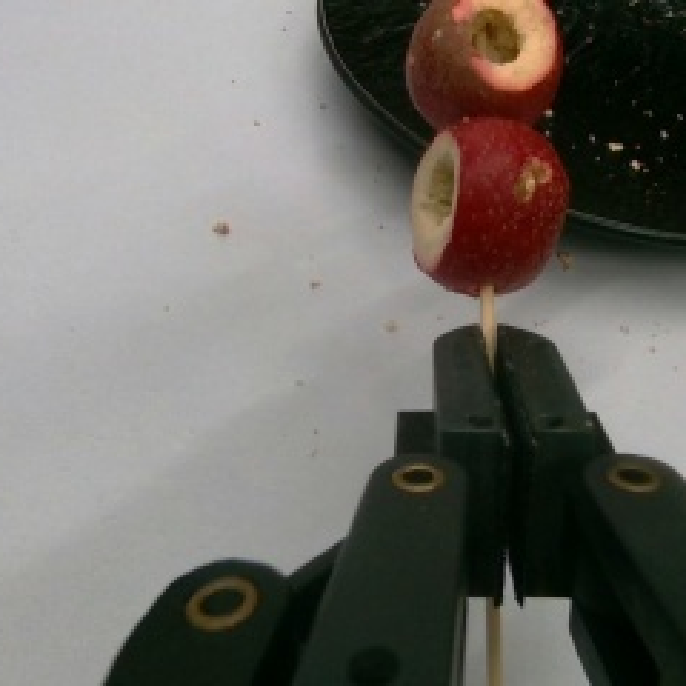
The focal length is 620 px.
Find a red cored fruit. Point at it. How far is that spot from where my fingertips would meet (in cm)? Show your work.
Where the fingertips would meet: pixel (479, 384), depth ≈ 11.4 cm
Red cored fruit: pixel (490, 181), depth ≈ 8.4 cm
Ahead = object depth − fingertip depth = 8.4 − 11.4 = -3.0 cm
Right of the fingertips ≈ -0.1 cm
Down from the fingertips ≈ -2.9 cm
Total distance = √(ahead² + right² + down²) = √((-3.0)² + (-0.1)² + (-2.9)²) = 4.2 cm
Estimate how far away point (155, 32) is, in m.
0.221
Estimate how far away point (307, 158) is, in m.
0.193
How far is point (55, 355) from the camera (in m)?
0.145
